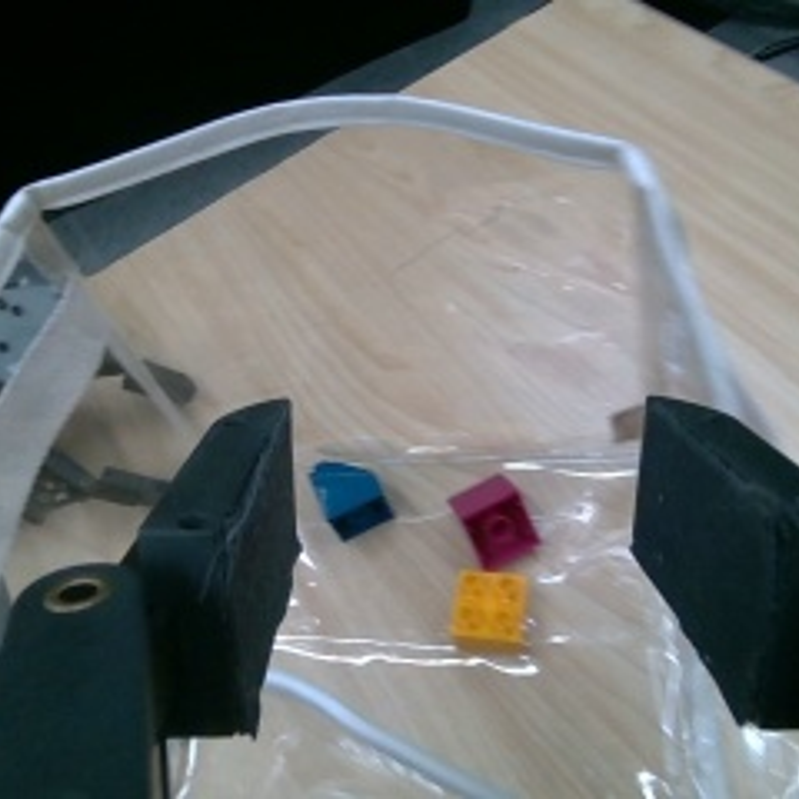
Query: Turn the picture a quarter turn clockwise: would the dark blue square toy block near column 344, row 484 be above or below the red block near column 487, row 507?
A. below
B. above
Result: B. above
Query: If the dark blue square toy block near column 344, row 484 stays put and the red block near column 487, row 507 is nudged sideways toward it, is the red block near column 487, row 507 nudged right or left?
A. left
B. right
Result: A. left
